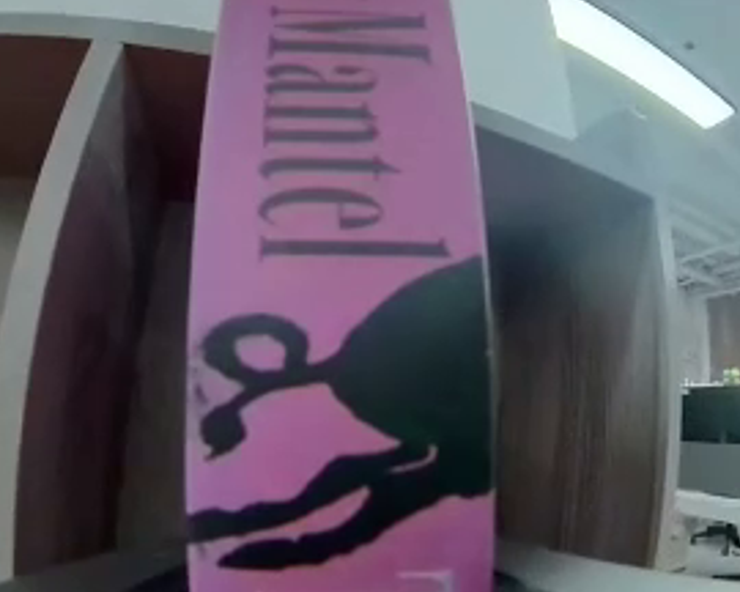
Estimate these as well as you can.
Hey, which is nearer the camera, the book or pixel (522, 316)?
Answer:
the book
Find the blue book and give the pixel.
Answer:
not in the image
